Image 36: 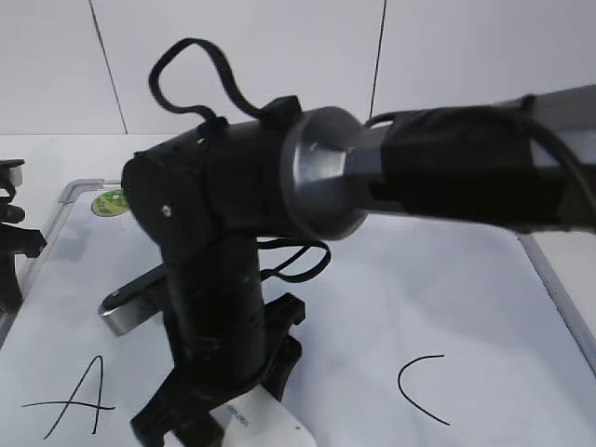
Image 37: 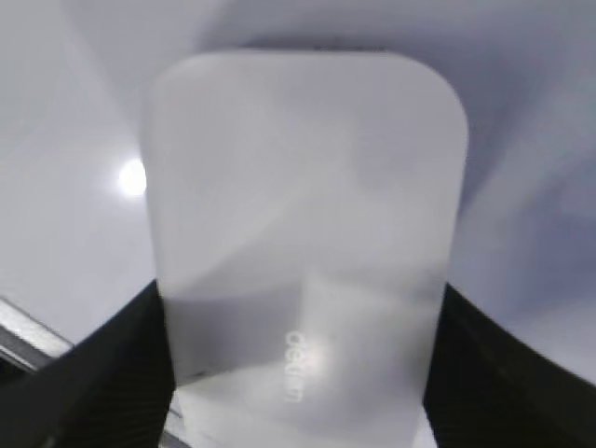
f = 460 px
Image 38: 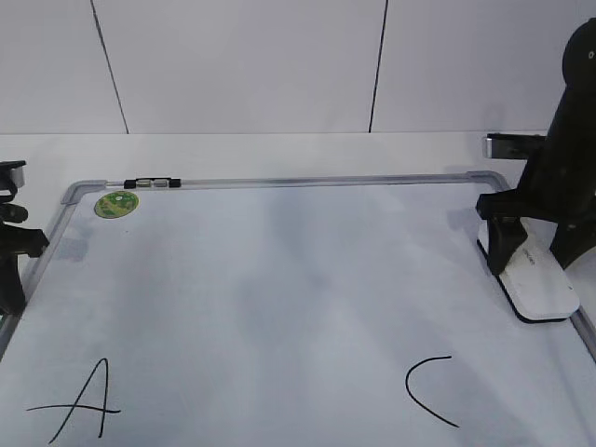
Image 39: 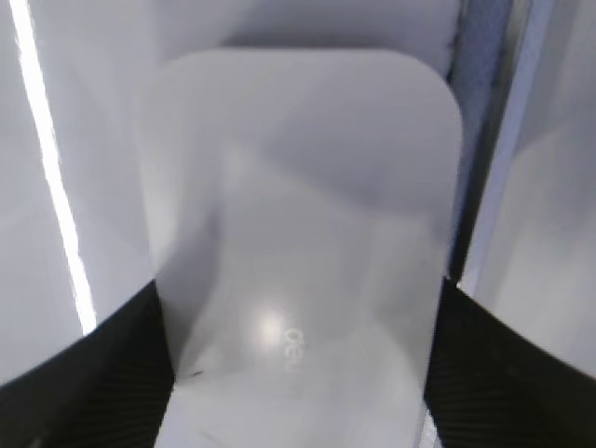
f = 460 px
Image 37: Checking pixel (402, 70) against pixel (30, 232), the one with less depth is pixel (402, 70).
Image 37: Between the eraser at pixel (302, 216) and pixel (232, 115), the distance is 0.9 in.
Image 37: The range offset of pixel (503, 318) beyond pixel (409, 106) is 2.2 in.
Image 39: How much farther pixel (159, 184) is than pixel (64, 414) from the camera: 1.0 in.
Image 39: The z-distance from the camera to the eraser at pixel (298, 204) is 3.5 in.
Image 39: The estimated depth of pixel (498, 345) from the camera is 3.2 in.
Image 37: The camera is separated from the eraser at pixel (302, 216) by 3.5 in.
